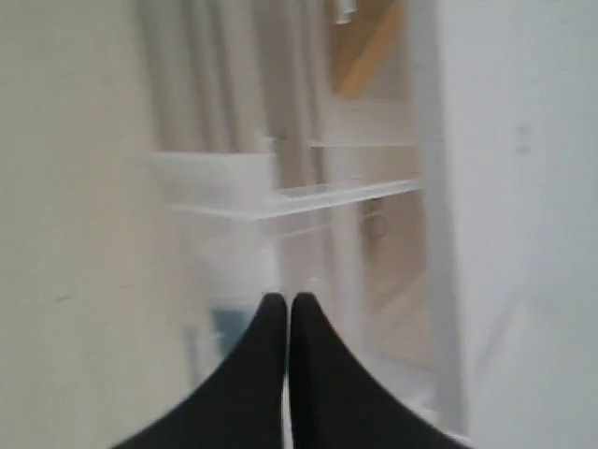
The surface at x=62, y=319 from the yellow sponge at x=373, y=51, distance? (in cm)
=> 26.6
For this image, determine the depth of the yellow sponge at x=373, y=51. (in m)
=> 0.284
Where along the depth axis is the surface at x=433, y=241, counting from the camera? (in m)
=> 0.292
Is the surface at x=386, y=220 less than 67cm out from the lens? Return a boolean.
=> True
